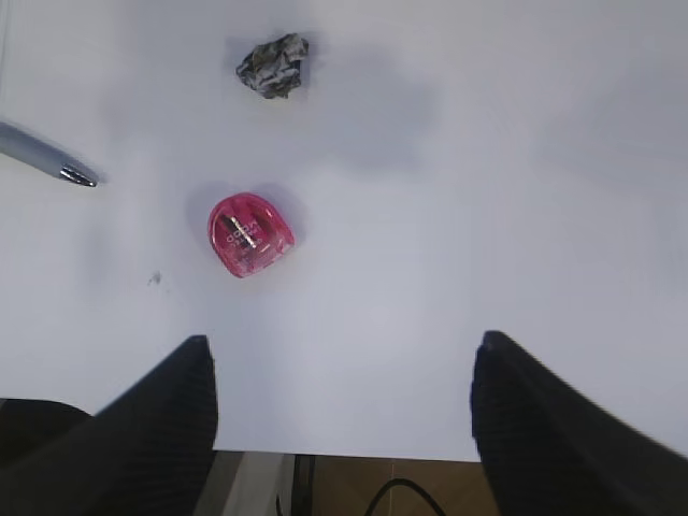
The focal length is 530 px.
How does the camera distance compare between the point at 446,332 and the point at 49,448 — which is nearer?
the point at 49,448

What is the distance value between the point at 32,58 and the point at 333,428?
0.25m

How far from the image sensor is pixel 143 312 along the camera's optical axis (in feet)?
0.94

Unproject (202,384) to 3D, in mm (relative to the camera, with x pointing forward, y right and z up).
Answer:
(108, -29, -30)

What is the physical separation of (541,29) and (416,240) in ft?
0.41

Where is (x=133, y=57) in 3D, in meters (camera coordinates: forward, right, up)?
(0.270, -0.108, 0.091)

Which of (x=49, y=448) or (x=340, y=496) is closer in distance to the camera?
(x=49, y=448)

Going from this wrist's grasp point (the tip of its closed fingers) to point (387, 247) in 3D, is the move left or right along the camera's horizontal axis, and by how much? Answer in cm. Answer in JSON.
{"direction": "right", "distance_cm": 2.4}

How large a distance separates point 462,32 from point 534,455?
23.3 cm

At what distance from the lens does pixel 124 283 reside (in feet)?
0.94

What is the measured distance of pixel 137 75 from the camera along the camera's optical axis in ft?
0.89

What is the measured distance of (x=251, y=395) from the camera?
11.59 inches

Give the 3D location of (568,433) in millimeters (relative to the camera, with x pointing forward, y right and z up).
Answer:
(78, 32, -29)

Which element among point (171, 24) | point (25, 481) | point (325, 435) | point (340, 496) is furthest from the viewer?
point (340, 496)

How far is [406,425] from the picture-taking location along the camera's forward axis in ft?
0.98

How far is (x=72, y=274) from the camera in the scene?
28.4 cm

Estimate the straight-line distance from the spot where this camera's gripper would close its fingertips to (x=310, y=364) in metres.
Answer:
0.18

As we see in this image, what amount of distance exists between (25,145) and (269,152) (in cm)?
12.1

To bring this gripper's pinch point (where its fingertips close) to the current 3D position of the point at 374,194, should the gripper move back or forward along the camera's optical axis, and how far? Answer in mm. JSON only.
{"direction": "forward", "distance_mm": 160}

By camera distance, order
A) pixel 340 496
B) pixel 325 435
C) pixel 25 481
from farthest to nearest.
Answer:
pixel 340 496, pixel 325 435, pixel 25 481

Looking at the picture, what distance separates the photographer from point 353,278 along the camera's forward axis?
11.28 inches

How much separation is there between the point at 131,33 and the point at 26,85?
6.0 cm

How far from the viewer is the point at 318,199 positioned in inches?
11.05

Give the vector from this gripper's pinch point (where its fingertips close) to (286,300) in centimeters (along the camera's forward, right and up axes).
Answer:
(16.6, -3.1, -0.9)

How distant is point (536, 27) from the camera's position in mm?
271

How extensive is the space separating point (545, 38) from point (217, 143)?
0.581 feet

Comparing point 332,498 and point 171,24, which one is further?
point 332,498
